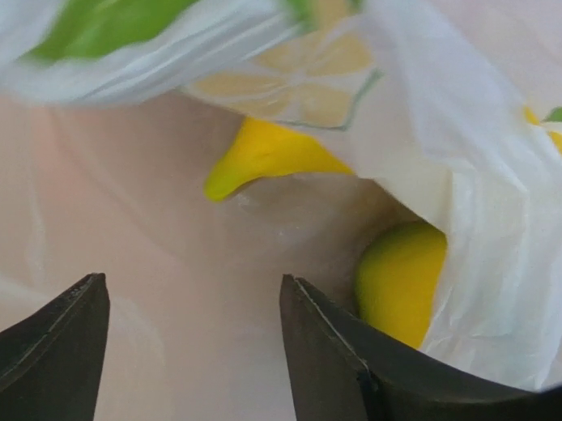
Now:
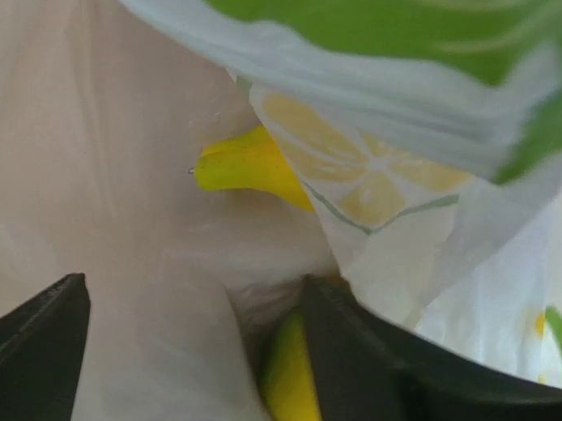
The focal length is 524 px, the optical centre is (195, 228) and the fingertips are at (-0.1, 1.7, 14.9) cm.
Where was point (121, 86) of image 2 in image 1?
[125, 164]
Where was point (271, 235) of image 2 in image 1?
[302, 209]
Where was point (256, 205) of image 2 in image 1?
[279, 193]
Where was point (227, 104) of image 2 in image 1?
[207, 131]
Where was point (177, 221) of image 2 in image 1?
[229, 236]
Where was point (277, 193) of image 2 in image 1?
[285, 171]
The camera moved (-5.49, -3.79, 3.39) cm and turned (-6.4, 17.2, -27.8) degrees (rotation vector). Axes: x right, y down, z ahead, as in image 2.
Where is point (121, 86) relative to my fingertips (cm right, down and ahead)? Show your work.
Same point in image 1: (125, 164)
Lens distortion: small
With the camera's turn undone = (125, 164) rotated by (6.4, -17.2, 27.8) degrees = (14, 29)
Shift in x = 14 - 121 = -107 px
Pixels from centre = 14 - 195 = -181 px
Depth = (focal length × move right - pixels from centre × move ahead) / shift = (524 × (-5.49) - (-181) × 3.39) / (-107) = (-2876.76 - (-613.59)) / (-107) = -2263.17 / (-107) = 21.2 cm
Right of the camera = (x - centre x) × depth / focal length = (121 - 195) × 21.2 / 524 = -3.0 cm
Down from the camera = (y - centre y) × depth / focal length = (86 - 228) × 21.2 / 524 = -5.7 cm
Offset = (right, down, depth) - fingertips = (-3.0, -5.7, 21.2) - (-0.1, 1.7, 14.9) = (-2.9, -7.4, 6.3) cm
Between the fingers? no
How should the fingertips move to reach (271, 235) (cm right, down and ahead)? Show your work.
Same point in image 1: (302, 209)
Lens distortion: small
With the camera's turn undone = (302, 209) rotated by (6.4, -17.2, 27.8) degrees = (160, 167)
Shift in x = 160 - 271 = -111 px
Pixels from centre = 160 - 195 = -35 px
Depth = (focal length × move right - pixels from centre × move ahead) / shift = (524 × (-5.49) - (-35) × 3.39) / (-111) = (-2876.76 - (-118.65)) / (-111) = -2758.11 / (-111) = 24.8 cm
Right of the camera = (x - centre x) × depth / focal length = (271 - 195) × 24.8 / 524 = 3.6 cm
Down from the camera = (y - centre y) × depth / focal length = (235 - 228) × 24.8 / 524 = 0.3 cm
Offset = (right, down, depth) - fingertips = (3.6, 0.3, 24.8) - (-0.1, 1.7, 14.9) = (3.7, -1.4, 9.9) cm
Between the fingers? no
